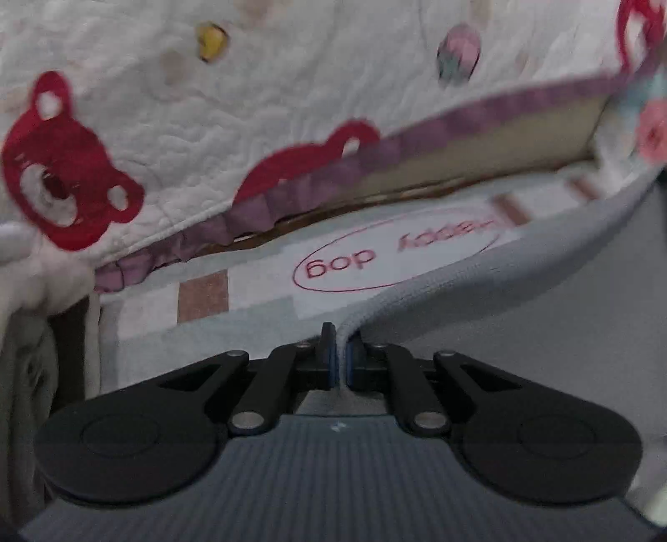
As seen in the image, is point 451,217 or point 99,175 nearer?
point 99,175

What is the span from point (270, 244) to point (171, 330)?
0.164 m

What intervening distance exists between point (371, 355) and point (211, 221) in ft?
1.073

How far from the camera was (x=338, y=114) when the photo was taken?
33.1cm

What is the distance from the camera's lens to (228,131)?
12.37 inches

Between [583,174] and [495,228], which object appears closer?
[495,228]

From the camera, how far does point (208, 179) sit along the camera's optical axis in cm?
34.5

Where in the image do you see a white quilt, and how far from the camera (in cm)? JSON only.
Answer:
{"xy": [209, 137], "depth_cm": 31.2}

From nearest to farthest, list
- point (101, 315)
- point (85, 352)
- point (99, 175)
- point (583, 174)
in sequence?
point (85, 352), point (99, 175), point (101, 315), point (583, 174)

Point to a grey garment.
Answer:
[521,299]

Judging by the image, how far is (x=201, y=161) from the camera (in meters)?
0.329

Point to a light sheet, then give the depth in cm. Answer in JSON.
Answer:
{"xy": [250, 299], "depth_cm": 33.7}

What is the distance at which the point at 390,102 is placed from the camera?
1.093 ft

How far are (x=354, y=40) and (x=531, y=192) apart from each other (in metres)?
0.350

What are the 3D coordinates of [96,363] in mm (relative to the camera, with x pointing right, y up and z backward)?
(-287, -126, -274)

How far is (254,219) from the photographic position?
38.6cm

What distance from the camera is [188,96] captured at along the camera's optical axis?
0.898ft

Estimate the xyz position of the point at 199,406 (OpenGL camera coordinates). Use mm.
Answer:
(-32, -34, -62)

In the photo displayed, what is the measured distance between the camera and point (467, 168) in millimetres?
436

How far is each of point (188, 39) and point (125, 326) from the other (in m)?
0.342
